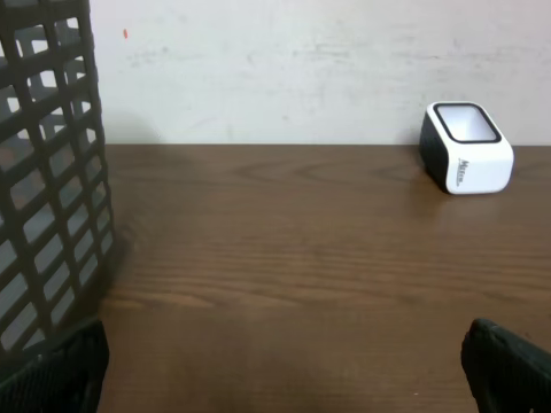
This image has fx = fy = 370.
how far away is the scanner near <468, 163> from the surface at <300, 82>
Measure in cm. Around 25.4 cm, point to point.
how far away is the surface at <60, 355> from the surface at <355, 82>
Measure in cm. Around 53.5 cm, point to point.
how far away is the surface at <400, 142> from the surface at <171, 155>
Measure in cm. Around 35.8 cm, point to point.
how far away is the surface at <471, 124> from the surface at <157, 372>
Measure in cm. Around 45.6 cm, point to point.
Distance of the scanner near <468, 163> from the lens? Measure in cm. It's about 44.3 cm away.
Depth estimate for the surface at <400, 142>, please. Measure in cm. 59.6 cm, roughly.
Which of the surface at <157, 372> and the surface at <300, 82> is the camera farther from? The surface at <300, 82> is more distant.
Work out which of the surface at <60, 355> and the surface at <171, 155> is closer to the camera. Closer: the surface at <60, 355>
